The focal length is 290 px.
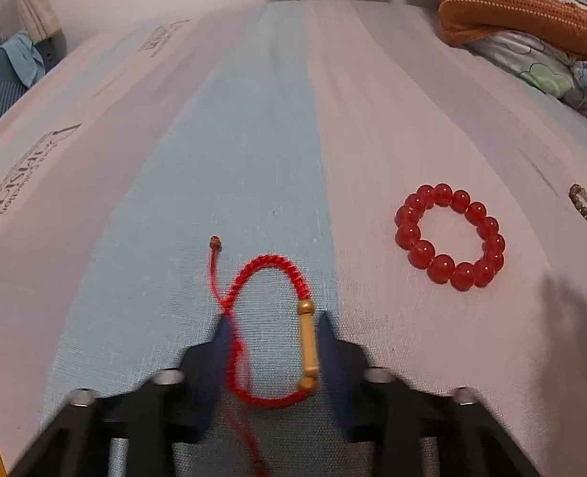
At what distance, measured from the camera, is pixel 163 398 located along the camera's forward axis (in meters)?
0.062

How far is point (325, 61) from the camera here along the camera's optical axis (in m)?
0.378

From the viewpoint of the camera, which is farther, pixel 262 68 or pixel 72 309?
pixel 262 68

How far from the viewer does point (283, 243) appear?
0.159 meters

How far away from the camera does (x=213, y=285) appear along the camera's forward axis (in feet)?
0.466

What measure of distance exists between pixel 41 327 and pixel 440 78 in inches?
21.13

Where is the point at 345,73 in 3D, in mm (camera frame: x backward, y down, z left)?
(-344, -220, -72)

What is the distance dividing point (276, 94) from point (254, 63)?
0.471ft

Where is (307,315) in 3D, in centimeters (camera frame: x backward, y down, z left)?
(-12.8, 3.4, -0.7)

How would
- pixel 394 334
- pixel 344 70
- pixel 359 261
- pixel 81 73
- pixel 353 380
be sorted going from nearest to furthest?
pixel 353 380
pixel 394 334
pixel 359 261
pixel 344 70
pixel 81 73

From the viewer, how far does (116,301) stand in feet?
0.445

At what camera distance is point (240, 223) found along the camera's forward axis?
170 mm

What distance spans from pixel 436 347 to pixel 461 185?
129mm

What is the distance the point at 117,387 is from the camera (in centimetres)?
10.5

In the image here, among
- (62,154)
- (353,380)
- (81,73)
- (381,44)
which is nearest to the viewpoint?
(353,380)

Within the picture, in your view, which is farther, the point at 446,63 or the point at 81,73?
the point at 81,73

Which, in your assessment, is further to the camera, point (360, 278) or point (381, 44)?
point (381, 44)

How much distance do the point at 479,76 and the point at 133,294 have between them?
602mm

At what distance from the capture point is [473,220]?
0.541ft

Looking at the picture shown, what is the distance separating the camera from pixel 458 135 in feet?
0.791

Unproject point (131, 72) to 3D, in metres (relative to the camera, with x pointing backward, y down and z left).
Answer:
(-0.463, -0.348, 0.321)

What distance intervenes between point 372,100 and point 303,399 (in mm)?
292

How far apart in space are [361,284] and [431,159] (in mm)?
135
